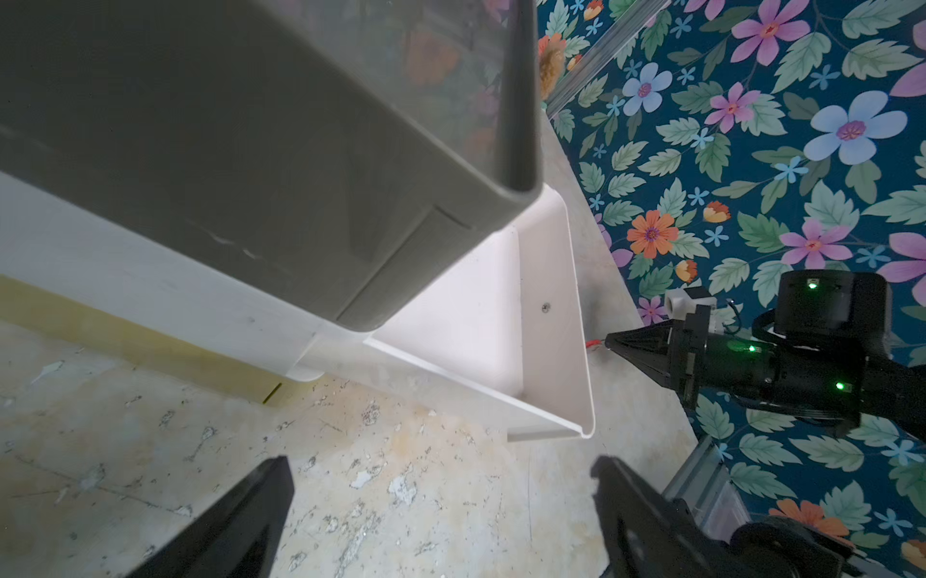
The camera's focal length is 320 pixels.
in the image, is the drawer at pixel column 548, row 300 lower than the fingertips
no
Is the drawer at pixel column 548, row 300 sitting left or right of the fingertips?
right
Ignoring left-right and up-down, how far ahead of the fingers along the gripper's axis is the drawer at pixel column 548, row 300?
~18.0 centimetres
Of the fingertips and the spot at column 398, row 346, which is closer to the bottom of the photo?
the fingertips
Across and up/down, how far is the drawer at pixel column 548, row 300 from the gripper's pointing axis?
8.5 centimetres right, 4.3 centimetres down
